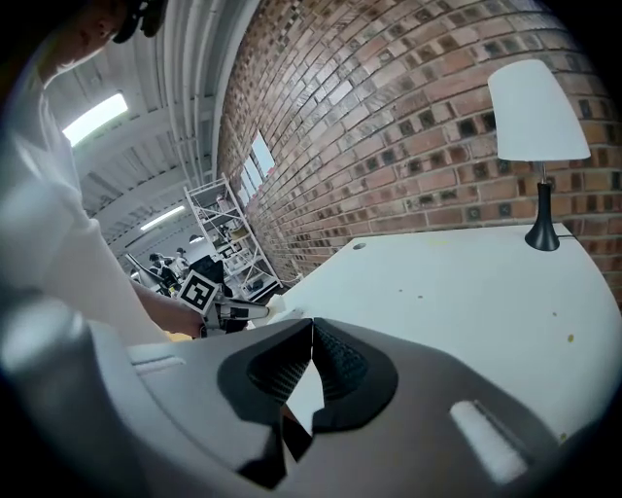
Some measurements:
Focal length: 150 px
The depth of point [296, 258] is 140.8 centimetres.
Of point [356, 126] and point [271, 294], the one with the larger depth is point [271, 294].
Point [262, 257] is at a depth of 224.6 centimetres.
